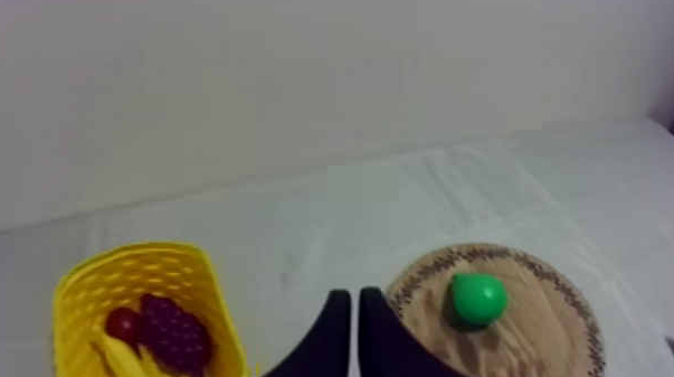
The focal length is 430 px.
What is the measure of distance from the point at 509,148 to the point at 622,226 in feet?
0.900

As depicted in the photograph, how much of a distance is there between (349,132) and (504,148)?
0.314 metres

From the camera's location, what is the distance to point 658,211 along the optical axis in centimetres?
66.4

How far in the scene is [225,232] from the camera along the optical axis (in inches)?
25.06

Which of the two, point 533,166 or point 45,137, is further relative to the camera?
point 533,166

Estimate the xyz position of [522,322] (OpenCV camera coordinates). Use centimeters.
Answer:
(24.1, 17.4, 50.7)

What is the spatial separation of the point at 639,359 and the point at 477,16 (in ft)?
1.982

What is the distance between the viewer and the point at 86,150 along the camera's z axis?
59.8 centimetres

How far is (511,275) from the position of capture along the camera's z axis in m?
0.564

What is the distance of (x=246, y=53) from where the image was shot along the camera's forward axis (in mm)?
602

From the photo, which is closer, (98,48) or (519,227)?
(98,48)

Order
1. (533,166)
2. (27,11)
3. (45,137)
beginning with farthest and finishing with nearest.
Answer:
(533,166)
(45,137)
(27,11)

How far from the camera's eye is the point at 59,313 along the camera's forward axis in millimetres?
369

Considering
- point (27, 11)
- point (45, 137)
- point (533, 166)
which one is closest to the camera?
point (27, 11)

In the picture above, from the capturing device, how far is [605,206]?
26.61 inches

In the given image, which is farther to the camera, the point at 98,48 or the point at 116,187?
the point at 116,187

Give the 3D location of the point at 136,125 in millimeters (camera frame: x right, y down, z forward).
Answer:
(-305, -97, 607)

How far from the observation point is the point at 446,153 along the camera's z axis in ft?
2.598

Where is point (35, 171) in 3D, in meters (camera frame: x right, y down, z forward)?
(-0.492, -0.031, 0.580)

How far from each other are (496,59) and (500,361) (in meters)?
0.545

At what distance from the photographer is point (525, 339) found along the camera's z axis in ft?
1.600

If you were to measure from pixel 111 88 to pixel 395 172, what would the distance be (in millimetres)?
484

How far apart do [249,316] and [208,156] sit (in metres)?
0.286
